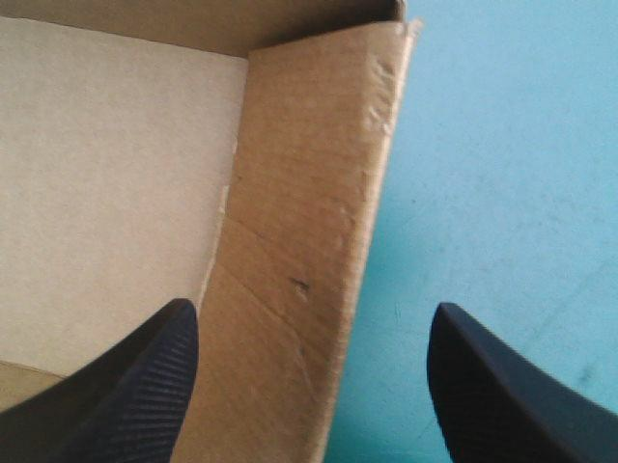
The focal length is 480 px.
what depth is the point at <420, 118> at 226 mm.
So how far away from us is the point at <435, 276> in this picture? 230 mm from the camera.
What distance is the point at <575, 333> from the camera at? 228 mm, roughly.
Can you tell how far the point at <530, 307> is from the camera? Roughly 228 mm from the viewpoint.
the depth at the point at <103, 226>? About 239 mm from the camera.
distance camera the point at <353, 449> About 239 mm from the camera.
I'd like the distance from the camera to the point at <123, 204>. Maybe 237 mm.
